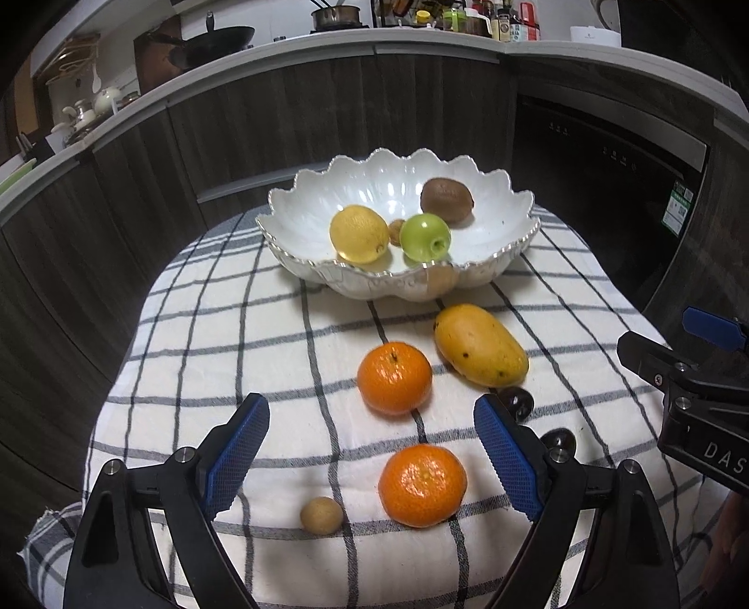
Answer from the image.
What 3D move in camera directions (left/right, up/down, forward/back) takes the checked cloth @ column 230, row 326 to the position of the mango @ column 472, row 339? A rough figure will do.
8 inches to the right; 0 inches down; 3 inches back
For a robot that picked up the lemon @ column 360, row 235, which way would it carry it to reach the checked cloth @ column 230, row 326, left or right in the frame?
Left
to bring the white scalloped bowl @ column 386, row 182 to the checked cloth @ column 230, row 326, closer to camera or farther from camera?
Closer
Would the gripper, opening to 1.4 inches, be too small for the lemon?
Yes
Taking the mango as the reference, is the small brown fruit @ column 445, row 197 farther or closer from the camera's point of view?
Farther
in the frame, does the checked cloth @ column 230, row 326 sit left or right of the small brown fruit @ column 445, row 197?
Left
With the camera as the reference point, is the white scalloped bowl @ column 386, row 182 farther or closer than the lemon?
Farther
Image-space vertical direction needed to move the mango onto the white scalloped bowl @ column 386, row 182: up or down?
Up
